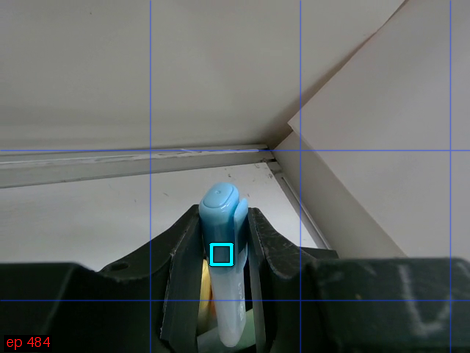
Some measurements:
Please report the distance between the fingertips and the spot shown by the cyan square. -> approx. 2.5 centimetres
